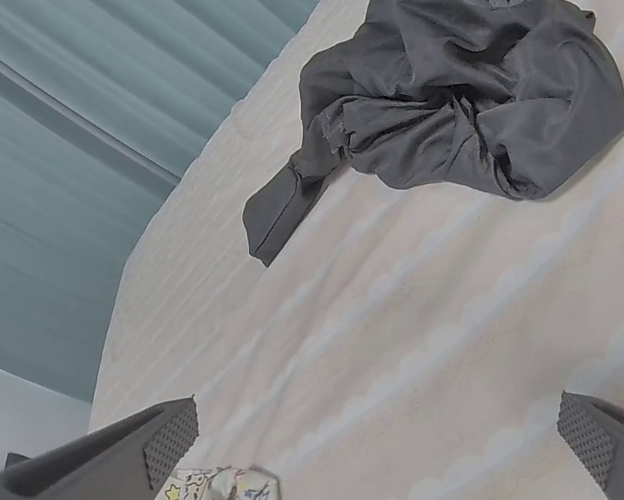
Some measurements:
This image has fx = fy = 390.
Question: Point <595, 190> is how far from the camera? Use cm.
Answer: Approx. 19.6cm

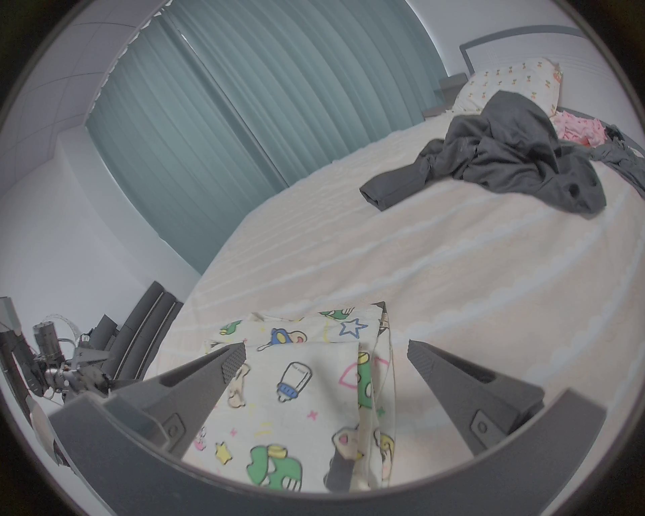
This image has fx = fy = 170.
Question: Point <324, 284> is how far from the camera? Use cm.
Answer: Approx. 26.3cm

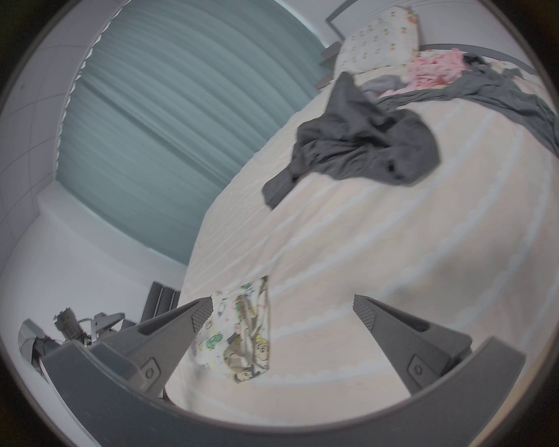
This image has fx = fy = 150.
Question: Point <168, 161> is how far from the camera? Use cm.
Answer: Approx. 126.6cm

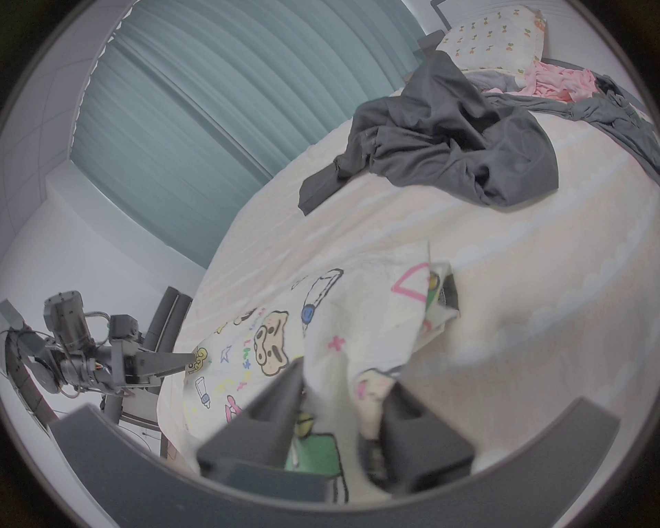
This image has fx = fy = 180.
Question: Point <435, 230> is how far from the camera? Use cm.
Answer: Approx. 16.7cm

